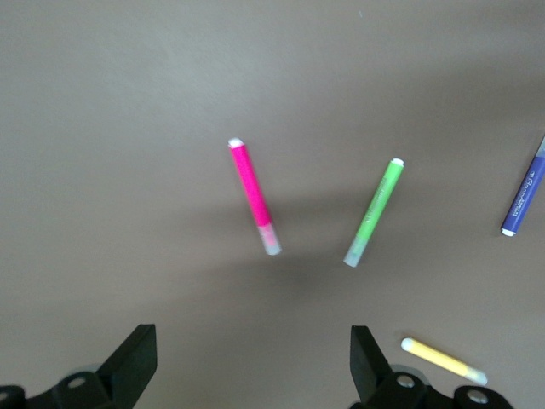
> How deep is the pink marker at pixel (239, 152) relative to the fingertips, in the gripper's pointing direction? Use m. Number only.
0.19
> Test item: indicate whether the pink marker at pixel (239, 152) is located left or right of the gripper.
left
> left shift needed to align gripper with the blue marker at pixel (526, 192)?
Nope.
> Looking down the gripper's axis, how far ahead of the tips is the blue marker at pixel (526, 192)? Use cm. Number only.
23
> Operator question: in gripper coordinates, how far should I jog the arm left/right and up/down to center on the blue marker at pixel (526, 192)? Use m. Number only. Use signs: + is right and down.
(0.30, -0.06)
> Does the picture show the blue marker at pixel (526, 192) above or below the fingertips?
Above.
